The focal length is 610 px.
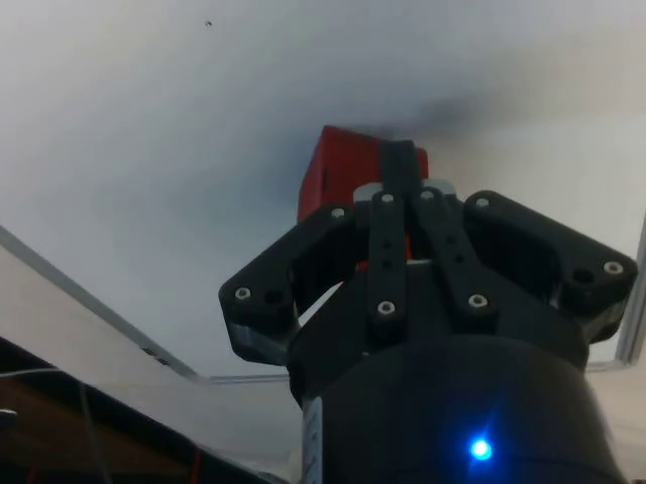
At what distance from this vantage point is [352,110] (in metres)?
0.27

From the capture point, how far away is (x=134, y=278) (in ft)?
1.39

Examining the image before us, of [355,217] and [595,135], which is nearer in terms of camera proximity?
[355,217]

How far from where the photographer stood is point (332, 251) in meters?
0.18

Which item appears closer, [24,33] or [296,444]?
[24,33]

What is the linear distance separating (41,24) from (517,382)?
227 mm

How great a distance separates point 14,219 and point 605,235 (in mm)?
340

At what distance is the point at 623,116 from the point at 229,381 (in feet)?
1.44

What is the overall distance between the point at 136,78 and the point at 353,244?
0.14 metres

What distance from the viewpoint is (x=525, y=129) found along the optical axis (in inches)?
10.58

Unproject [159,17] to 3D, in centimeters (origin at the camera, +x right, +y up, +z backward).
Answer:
(-6.3, 8.9, -23.5)

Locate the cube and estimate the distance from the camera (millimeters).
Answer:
(338, 174), 272 millimeters

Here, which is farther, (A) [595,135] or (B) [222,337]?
(B) [222,337]

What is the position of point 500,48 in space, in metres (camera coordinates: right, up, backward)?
(0.066, 0.077, -0.233)

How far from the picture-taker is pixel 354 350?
5.43 inches

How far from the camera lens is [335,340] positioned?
5.61 inches

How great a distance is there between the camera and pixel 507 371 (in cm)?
11.3

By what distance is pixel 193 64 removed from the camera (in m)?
0.25
